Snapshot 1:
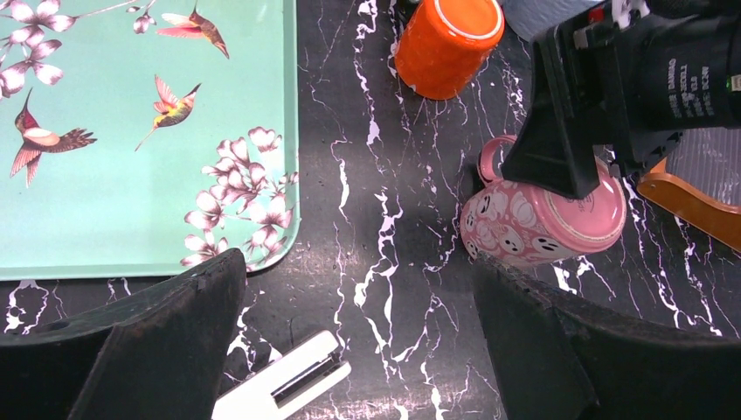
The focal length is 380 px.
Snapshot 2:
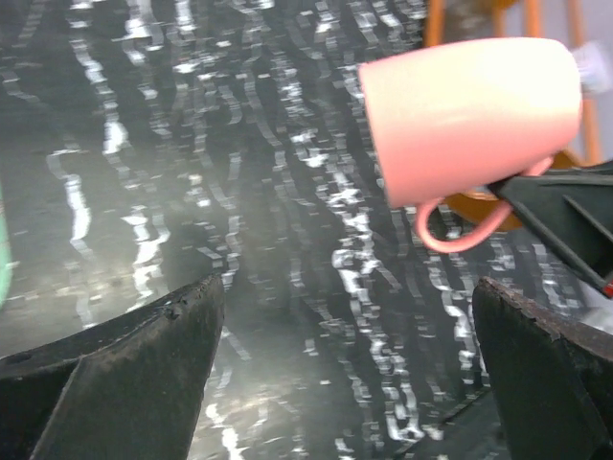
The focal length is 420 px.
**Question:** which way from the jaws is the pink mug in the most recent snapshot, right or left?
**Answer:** right

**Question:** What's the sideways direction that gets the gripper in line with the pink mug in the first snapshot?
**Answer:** right

